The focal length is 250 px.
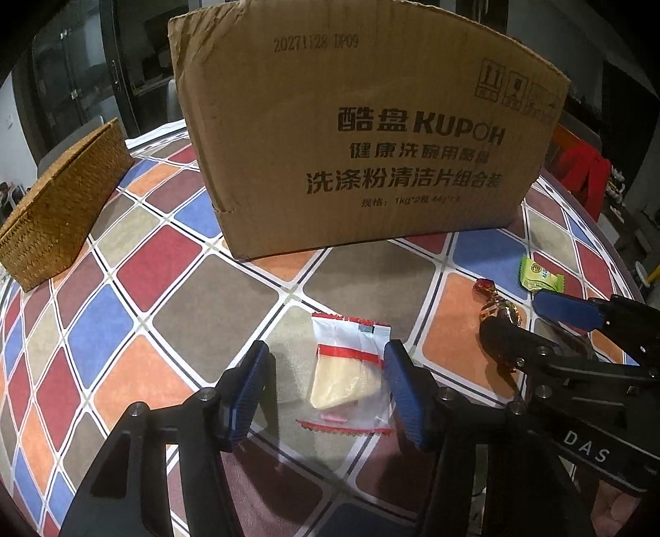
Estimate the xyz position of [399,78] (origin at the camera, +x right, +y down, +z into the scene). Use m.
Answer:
(0.031, -0.088, 0.081)

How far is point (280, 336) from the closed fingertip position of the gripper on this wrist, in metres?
0.026

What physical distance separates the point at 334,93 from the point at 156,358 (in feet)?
0.552

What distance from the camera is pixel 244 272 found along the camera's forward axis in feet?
0.523

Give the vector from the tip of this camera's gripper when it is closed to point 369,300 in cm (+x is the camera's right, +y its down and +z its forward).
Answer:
(2.5, -2.3, 1.6)

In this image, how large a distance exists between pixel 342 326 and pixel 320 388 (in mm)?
35

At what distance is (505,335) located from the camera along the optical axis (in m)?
0.101

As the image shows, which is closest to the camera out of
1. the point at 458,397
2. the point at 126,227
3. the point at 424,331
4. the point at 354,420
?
the point at 458,397

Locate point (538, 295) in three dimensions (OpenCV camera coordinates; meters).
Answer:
(0.147, 0.010, 0.132)

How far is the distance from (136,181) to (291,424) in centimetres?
35.8

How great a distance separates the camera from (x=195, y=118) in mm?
80

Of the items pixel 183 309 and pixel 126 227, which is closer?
pixel 183 309

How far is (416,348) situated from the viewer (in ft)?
0.421

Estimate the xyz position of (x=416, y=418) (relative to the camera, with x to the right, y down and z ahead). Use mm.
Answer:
(29, 44, 70)

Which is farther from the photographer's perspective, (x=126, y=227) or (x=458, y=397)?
(x=126, y=227)

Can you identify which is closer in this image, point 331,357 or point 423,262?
point 331,357

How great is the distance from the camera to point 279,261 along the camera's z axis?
164mm

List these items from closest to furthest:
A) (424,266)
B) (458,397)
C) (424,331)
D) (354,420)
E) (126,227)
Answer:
(458,397), (354,420), (424,331), (424,266), (126,227)

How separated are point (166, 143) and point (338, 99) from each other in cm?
42.3

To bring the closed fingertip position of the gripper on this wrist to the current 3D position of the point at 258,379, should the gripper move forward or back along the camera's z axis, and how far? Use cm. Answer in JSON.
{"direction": "back", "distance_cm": 3.1}

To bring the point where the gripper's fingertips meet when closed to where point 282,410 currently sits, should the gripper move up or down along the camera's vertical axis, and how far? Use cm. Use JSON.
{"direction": "down", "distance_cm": 2.8}

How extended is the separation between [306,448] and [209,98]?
15.8 centimetres

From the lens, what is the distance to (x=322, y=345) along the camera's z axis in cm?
12.6

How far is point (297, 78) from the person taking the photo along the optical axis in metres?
0.077

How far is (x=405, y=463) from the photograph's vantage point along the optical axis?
9.3 centimetres

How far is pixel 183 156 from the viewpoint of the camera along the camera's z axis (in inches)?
11.24

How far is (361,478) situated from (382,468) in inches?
0.42
